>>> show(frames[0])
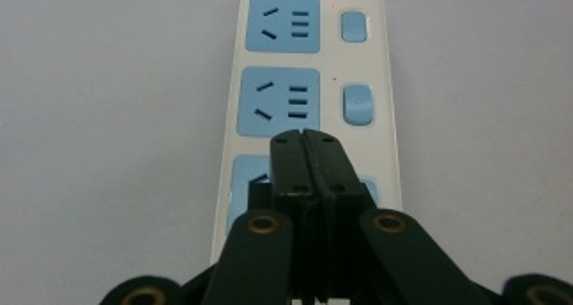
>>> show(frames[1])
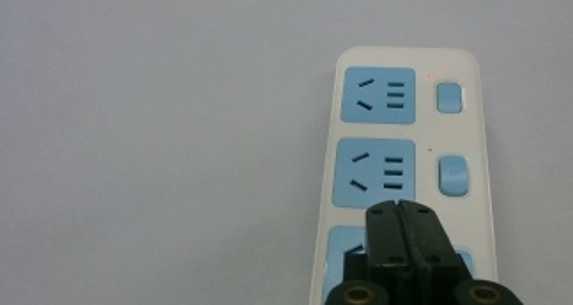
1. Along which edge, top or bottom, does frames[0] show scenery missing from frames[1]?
bottom
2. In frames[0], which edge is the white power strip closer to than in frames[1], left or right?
left
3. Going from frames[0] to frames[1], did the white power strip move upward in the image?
no
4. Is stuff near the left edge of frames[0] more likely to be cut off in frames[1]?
no
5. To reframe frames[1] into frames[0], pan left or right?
right
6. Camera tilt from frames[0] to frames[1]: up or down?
up
